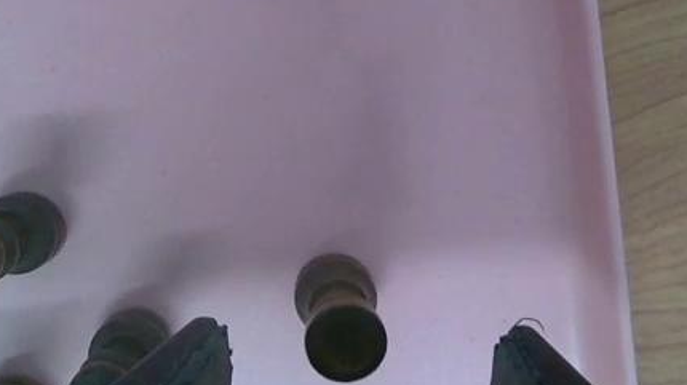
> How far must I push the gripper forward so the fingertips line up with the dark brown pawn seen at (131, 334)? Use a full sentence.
The dark brown pawn seen at (131, 334) lies ahead of the gripper tips, along the gripper axis, by 20 mm.
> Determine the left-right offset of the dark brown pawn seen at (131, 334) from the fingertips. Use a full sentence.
With respect to the gripper tips, the lateral displacement of the dark brown pawn seen at (131, 334) is 46 mm left.
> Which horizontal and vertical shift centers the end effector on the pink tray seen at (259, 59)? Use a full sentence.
The horizontal and vertical correction to target the pink tray is 23 mm left and 30 mm up.
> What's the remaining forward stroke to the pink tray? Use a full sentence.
The forward distance from the fingertips along the gripper's pointing direction to the pink tray is 52 mm.
